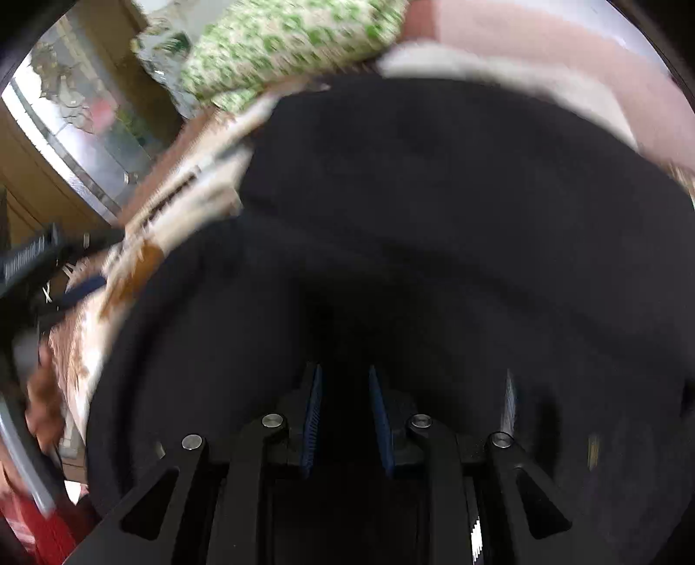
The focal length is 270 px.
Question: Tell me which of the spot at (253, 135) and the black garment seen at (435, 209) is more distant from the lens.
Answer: The spot at (253, 135) is more distant.

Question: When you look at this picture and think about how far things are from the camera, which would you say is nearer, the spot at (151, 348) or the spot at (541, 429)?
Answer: The spot at (541, 429), by the look of it.

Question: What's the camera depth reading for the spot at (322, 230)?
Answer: Looks like 0.142 m.

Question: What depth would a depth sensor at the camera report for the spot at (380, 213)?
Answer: Roughly 0.126 m.

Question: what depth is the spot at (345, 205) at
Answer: It's roughly 0.135 m from the lens.

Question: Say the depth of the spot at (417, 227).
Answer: Roughly 0.117 m.

